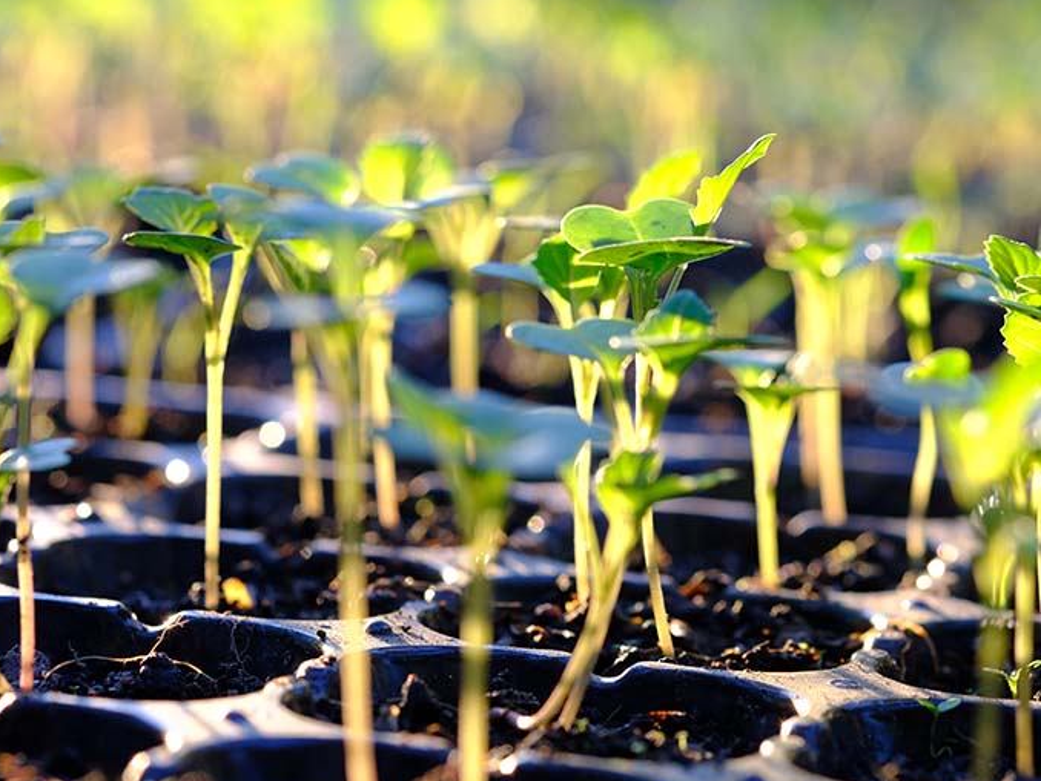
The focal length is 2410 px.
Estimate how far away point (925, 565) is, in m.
0.388
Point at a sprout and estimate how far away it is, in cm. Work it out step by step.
Location: (198, 255)
Opposite edges: (183, 191), (217, 605)
Span in pixels = sqrt((217 - 183)^2 + (605 - 191)^2) = 415 px
Real span ≈ 5.4 cm
Distance from the camera = focal length * real span / span in pixels = 2410 * 5.4 / 415 = 31.4 cm
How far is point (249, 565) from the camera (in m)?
0.358
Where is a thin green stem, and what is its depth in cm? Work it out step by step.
Location: (212, 462)
Opposite edges: (212, 609), (215, 321)
Span in pixels = sqrt((215 - 212)^2 + (609 - 321)^2) = 288 px
Real span ≈ 3.9 cm
Distance from the camera = focal length * real span / span in pixels = 2410 * 3.9 / 288 = 32.6 cm
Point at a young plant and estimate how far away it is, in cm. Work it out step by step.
Location: (39, 310)
Opposite edges: (20, 688), (66, 249)
Span in pixels = sqrt((66 - 20)^2 + (688 - 249)^2) = 441 px
Real span ≈ 4.6 cm
Distance from the camera = focal length * real span / span in pixels = 2410 * 4.6 / 441 = 25.1 cm
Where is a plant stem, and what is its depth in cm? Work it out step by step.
Location: (22, 534)
Opposite edges: (25, 691), (28, 304)
Span in pixels = sqrt((28 - 25)^2 + (691 - 304)^2) = 387 px
Real span ≈ 4.5 cm
Distance from the camera = focal length * real span / span in pixels = 2410 * 4.5 / 387 = 28.0 cm
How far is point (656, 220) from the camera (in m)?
0.286
